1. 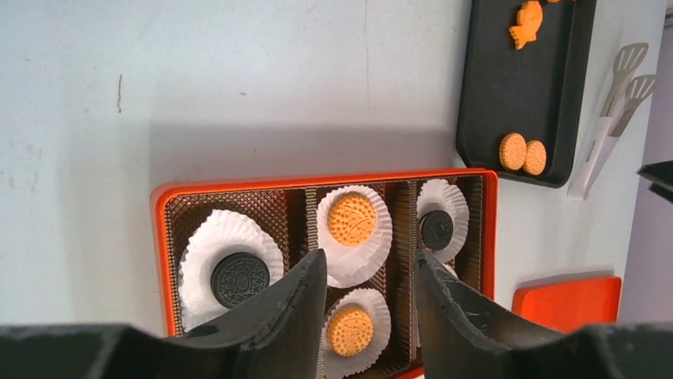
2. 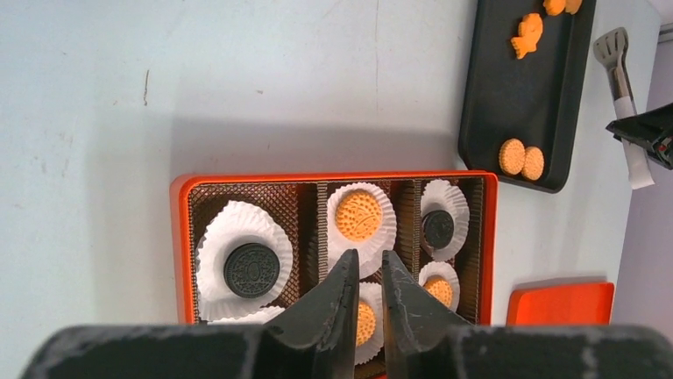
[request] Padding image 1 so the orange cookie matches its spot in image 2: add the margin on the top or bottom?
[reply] bottom
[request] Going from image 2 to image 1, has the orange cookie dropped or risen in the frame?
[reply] dropped
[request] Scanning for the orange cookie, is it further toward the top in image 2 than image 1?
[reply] yes
